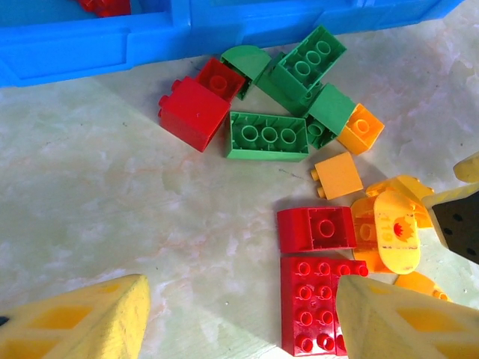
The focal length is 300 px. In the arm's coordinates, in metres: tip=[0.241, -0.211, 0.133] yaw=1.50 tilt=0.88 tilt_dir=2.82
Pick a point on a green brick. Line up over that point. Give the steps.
Green brick: pixel (260, 137)
Going straight down, the gripper lands at: (192, 274)
Offset right in the picture ≈ 0.042 m
Offset up in the picture ≈ 0.101 m
Picture right, in the arm's axes = (cos(yaw), sin(yaw)) = (cos(1.50), sin(1.50)) = (0.071, 0.997)
Picture up, in the arm's axes = (-sin(yaw), cos(yaw)) = (-0.997, 0.071)
Move = offset right × picture right + offset up × picture up = 0.042 × (0.071, 0.997) + 0.101 × (-0.997, 0.071) = (-0.098, 0.049) m
Goal = tip + move = (0.241, -0.211) + (-0.098, 0.049) = (0.143, -0.162) m
Length of the move = √((-0.098)² + 0.049²) = 0.110 m
Lined up before the move (within 0.02 m)? 0.110 ≥ 0.02, so no
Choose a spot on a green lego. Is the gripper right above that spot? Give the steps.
Green lego: pixel (248, 60)
Going straight down, the gripper lands at: (192, 274)
Offset right in the picture ≈ 0.028 m
Offset up in the picture ≈ 0.159 m
Picture right, in the arm's axes = (cos(yaw), sin(yaw)) = (cos(1.50), sin(1.50)) = (0.071, 0.997)
Picture up, in the arm's axes = (-sin(yaw), cos(yaw)) = (-0.997, 0.071)
Move = offset right × picture right + offset up × picture up = 0.028 × (0.071, 0.997) + 0.159 × (-0.997, 0.071) = (-0.157, 0.039) m
Goal = tip + move = (0.241, -0.211) + (-0.157, 0.039) = (0.084, -0.172) m
Length of the move = √((-0.157)² + 0.039²) = 0.162 m
Lined up (within 0.02 m)? 0.162 ≥ 0.02, so no
